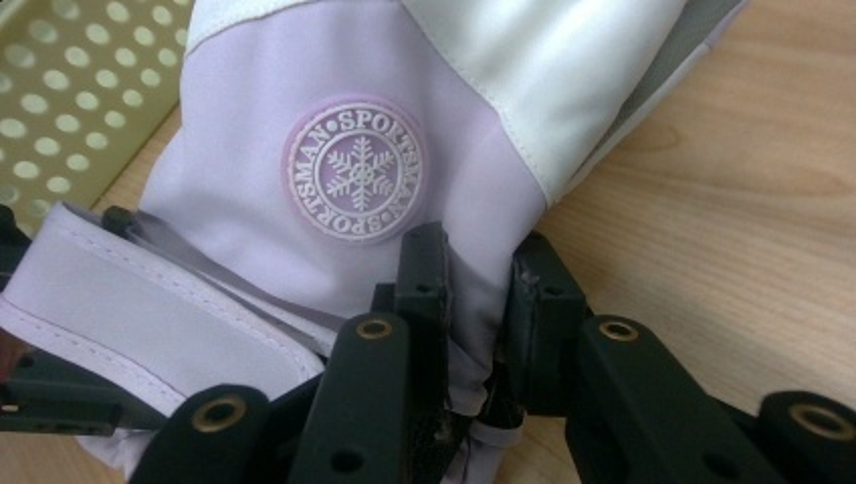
Before I do anything, I need to know how wide the round snowflake badge at [356, 170] is. Measure in metres. Roughly is fine. Leave out the unit.
Answer:
0.03
Next, the distance between the round snowflake badge at [356, 170] and the fabric at [475, 303]. Measure in metres. Roughly is fine. Leave out the unit.
Answer:
0.04
